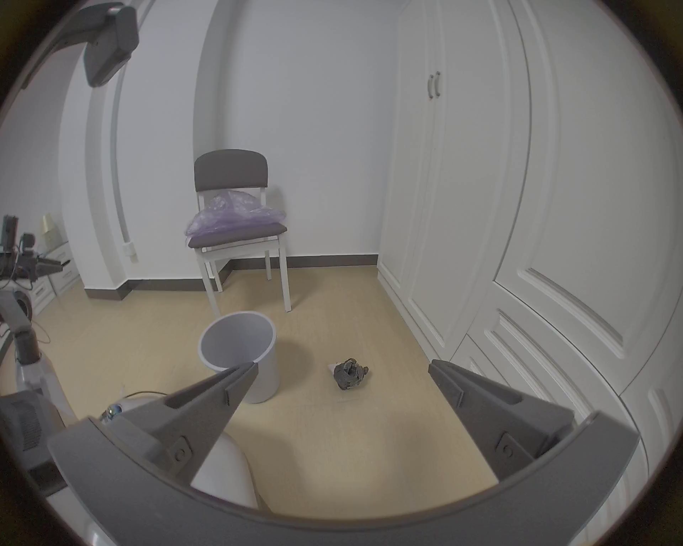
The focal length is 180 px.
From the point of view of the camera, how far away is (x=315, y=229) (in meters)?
1.26

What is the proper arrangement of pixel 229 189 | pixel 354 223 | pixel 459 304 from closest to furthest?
pixel 459 304 → pixel 229 189 → pixel 354 223

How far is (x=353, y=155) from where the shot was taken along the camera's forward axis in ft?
3.49

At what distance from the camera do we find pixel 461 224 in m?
0.49

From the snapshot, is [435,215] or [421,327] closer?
[435,215]

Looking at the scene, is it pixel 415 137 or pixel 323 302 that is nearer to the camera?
pixel 415 137

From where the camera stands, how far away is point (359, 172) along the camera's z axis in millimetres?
1125

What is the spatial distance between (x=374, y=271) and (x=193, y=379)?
1254 mm

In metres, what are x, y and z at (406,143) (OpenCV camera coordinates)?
(0.309, -0.616, 0.732)

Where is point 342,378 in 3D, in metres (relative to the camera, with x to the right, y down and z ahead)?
(0.001, 0.304, 0.492)

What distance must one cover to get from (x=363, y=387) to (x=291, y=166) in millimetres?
1231

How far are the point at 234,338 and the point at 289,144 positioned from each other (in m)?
1.10

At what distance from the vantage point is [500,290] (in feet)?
1.19

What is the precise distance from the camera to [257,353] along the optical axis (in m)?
0.62

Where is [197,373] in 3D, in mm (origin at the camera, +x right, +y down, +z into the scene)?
(-558, 387, 542)

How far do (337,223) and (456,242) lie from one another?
88.3 cm

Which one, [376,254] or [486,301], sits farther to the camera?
[376,254]

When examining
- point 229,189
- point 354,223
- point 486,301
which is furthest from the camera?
point 354,223

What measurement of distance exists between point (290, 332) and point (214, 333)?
359mm

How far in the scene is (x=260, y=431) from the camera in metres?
0.42

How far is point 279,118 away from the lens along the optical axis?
2.880 ft

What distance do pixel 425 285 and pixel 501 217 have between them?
15.76 inches

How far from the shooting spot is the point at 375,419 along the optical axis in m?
0.48
